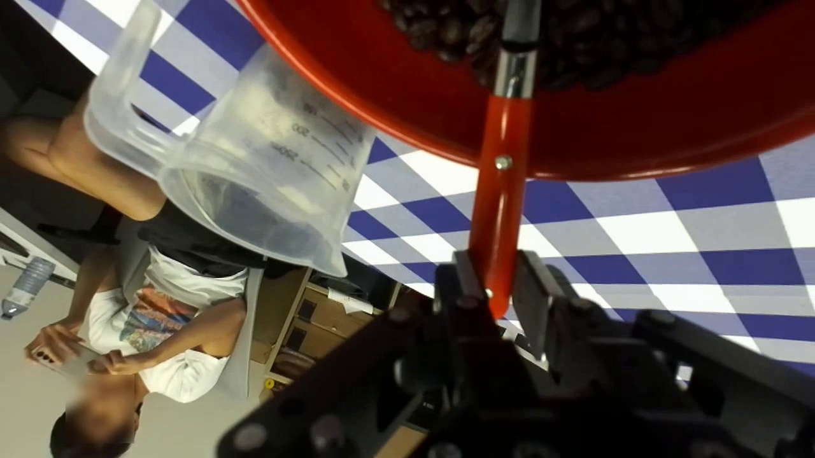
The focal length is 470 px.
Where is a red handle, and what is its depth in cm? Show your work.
Location: (507, 129)
Endpoints: (474, 204), (521, 210)
Span in pixels = √((521 − 474)² + (210 − 204)²) = 47 px
True span ≈ 1.6 cm
Depth = focal length × true span / span in pixels = 470 × 1.6 / 47 = 16.0 cm
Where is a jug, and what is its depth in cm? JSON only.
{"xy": [262, 173], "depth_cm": 18.4}
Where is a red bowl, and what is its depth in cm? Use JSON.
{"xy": [689, 118], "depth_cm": 15.1}
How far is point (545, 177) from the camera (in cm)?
17.8
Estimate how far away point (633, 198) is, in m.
0.25
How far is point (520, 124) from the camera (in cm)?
14.7
